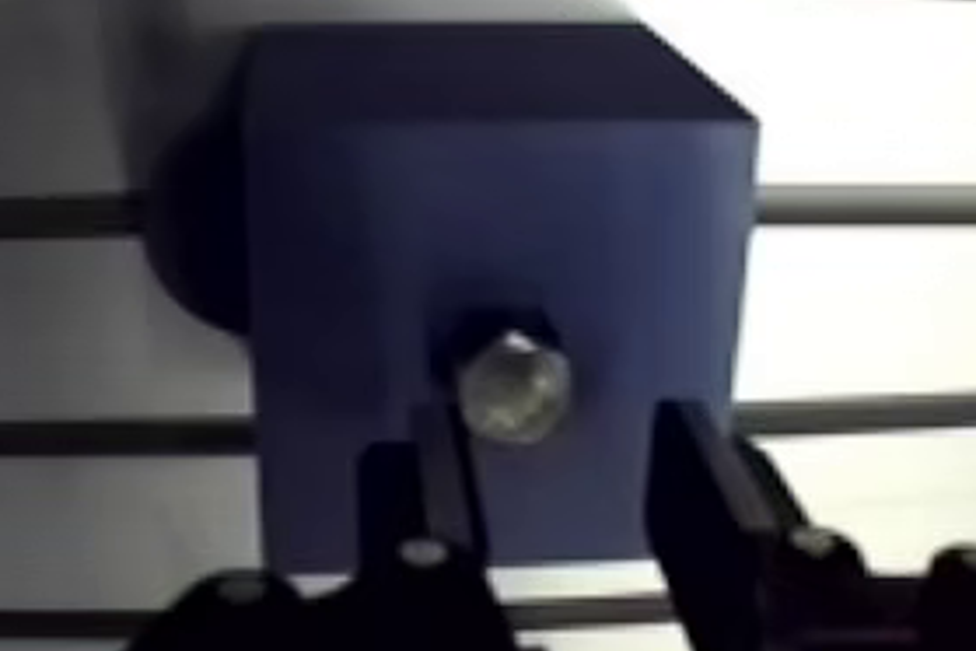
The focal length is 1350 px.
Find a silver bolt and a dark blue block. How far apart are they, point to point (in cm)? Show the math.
Silver bolt: pixel (515, 372), depth ≈ 19.0 cm
Dark blue block: pixel (491, 166), depth ≈ 18.5 cm
Difference across the image ≈ 2.9 cm
Depth difference = 19.0 − 18.5 = 0.5 cm
Distance = √(difference across the image² + depth difference²) = √(2.9² + 0.5²) = 2.9 cm
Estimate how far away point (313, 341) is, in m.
0.195
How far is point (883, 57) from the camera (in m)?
0.250
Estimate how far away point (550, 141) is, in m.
0.184
